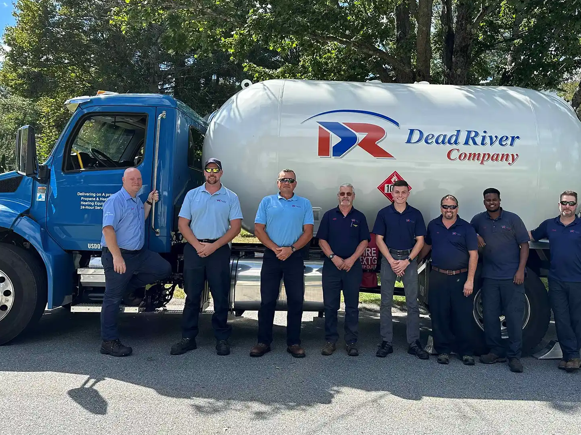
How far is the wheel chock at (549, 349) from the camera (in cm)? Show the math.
Edge pixels: (532, 355), (562, 355)
Actual span: about 33.8 cm
Span in the image = 562 - 532 = 30 px
Focal length: about 550 px
Distance from the camera = focal length * actual span / span in the image = 550 * 33.8 / 30 = 619.7 cm
